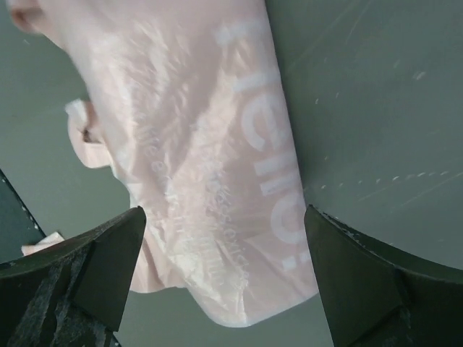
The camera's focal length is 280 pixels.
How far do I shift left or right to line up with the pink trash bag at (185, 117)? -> Left 29 millimeters.
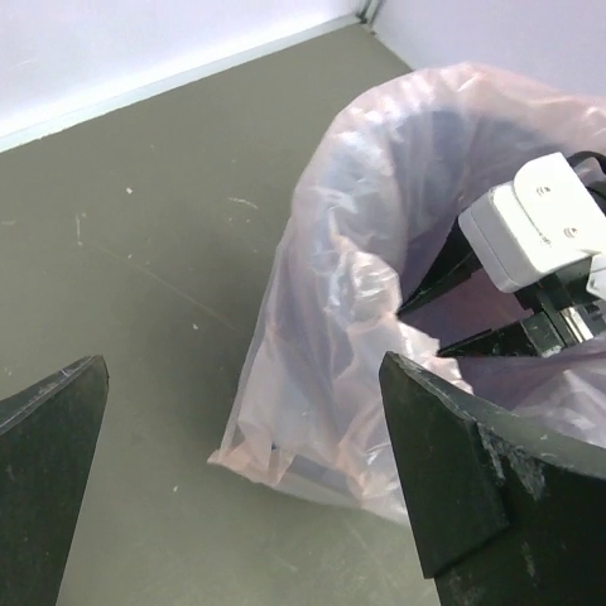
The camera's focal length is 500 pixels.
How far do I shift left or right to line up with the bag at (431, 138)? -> Right 117 millimeters.
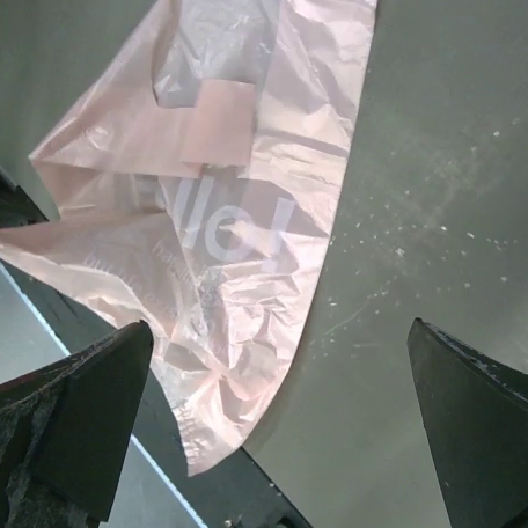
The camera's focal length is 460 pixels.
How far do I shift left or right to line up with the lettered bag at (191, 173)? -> Left 76 millimeters.
